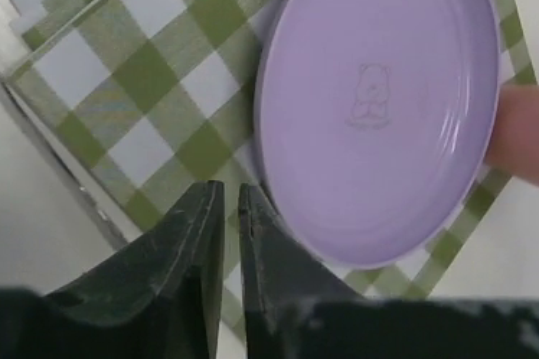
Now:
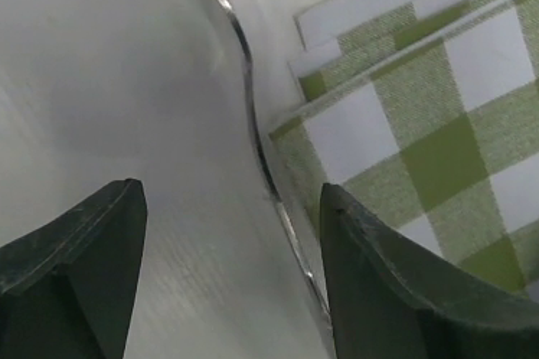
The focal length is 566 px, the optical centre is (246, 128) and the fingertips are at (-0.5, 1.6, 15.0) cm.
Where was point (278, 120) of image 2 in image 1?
[14, 67]
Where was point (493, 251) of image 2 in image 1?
[201, 134]
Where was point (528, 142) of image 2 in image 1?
[197, 51]
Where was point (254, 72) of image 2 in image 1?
out of view
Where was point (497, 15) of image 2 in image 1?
out of view
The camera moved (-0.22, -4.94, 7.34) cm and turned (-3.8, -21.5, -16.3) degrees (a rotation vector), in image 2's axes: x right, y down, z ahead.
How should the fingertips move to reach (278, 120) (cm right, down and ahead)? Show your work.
In image 1: (14, 67)
Lens distortion: small
With the camera's turn undone = (14, 67) rotated by (3.8, 21.5, 16.3) degrees = (264, 4)
Disparity in y = 4 - 120 = -116 px
Pixels from centre = 4 - 128 = -124 px
Depth = (focal length * move down - pixels from centre * move ahead) / disparity = (566 * (-4.94) - (-124) * 7.34) / (-116) = (-2796.04 - (-910.16)) / (-116) = -1885.88 / (-116) = 16.3 cm
Right of the camera = (x - centre x) * depth / focal length = (278 - 246) * 16.3 / 566 = 0.9 cm
Down from the camera = (y - centre y) * depth / focal length = (120 - 128) * 16.3 / 566 = -0.2 cm
From the fingertips = (right, down, depth) - fingertips = (0.9, -0.2, 16.3) - (-0.5, 1.6, 15.0) = (1.4, -1.8, 1.3) cm
Would the fingertips close on that exact spot? no
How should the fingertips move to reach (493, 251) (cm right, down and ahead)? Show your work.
In image 1: (201, 134)
Lens distortion: small
With the camera's turn undone = (201, 134) rotated by (3.8, 21.5, 16.3) degrees = (421, 114)
Disparity in y = 114 - 251 = -137 px
Pixels from centre = 114 - 128 = -14 px
Depth = (focal length * move down - pixels from centre * move ahead) / disparity = (566 * (-4.94) - (-14) * 7.34) / (-137) = (-2796.04 - (-102.76)) / (-137) = -2693.28 / (-137) = 19.7 cm
Right of the camera = (x - centre x) * depth / focal length = (493 - 246) * 19.7 / 566 = 8.6 cm
Down from the camera = (y - centre y) * depth / focal length = (251 - 128) * 19.7 / 566 = 4.3 cm
From the fingertips = (right, down, depth) - fingertips = (8.6, 4.3, 19.7) - (-0.5, 1.6, 15.0) = (9.1, 2.7, 4.7) cm
Would the fingertips close on that exact spot? no
